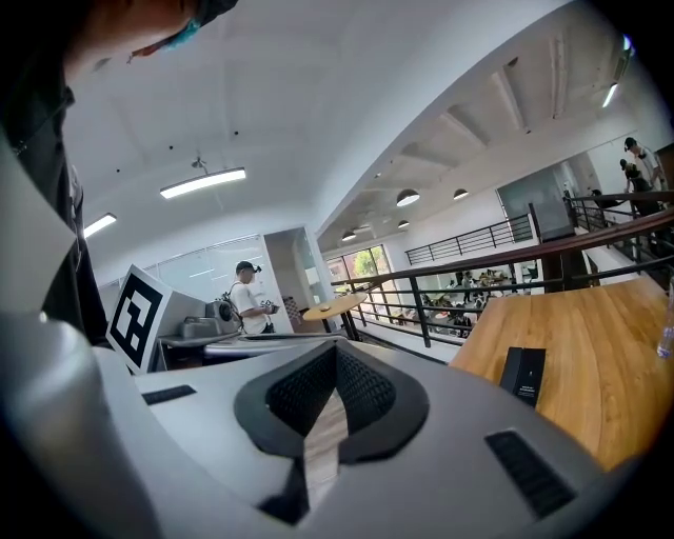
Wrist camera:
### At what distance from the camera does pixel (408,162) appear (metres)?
Looks like 3.916 metres.

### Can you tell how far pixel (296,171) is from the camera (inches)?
It's roughly 119.5 inches from the lens.

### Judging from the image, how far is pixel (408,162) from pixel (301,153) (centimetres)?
Around 312.1 centimetres, point to point.

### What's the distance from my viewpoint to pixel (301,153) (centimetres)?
Around 262.5 centimetres.

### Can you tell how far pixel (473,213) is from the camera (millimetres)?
Looks like 4740 millimetres.

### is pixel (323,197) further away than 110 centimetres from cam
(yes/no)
yes

